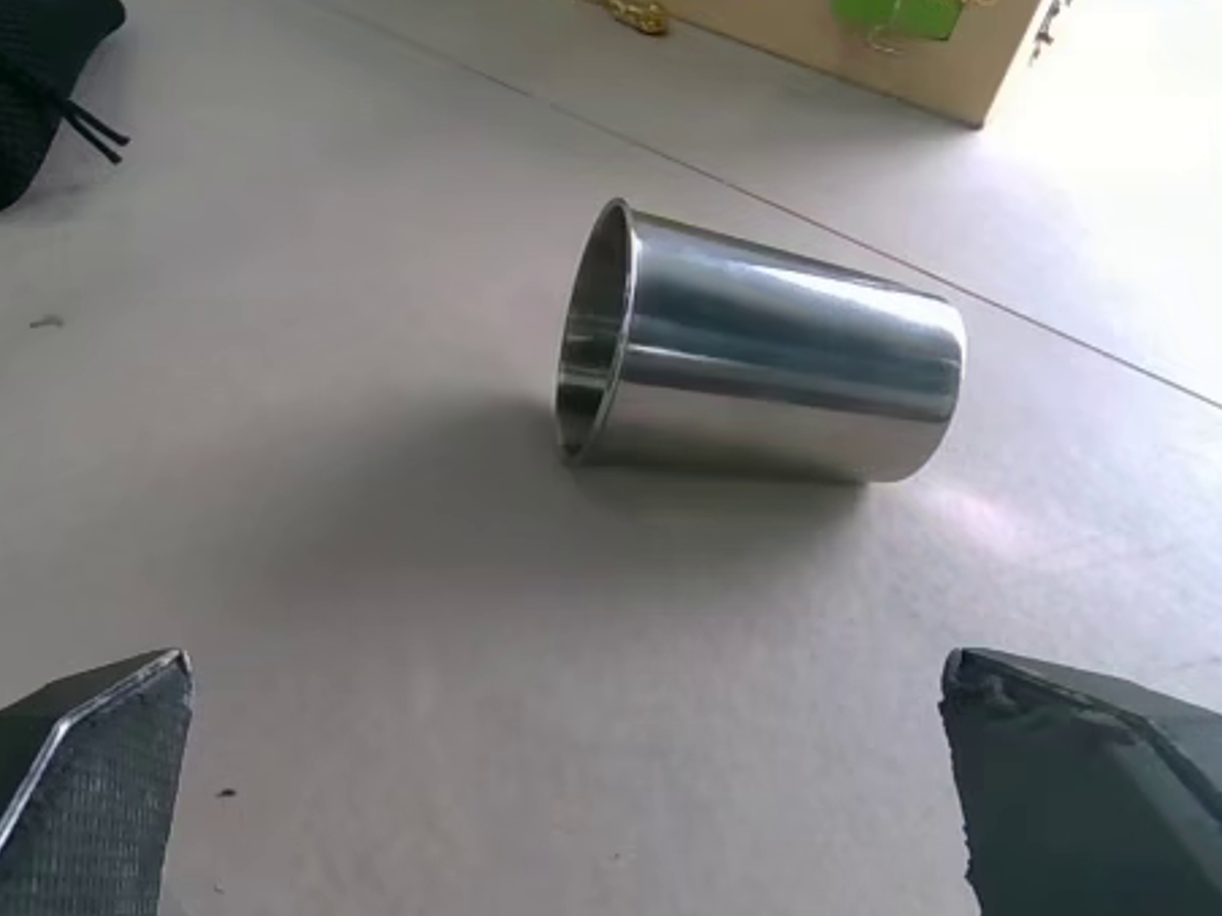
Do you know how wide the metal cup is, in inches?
Approximately 2.0 inches.
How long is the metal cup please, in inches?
Best guess, 3.7 inches.
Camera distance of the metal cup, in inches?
It's 9.0 inches away.
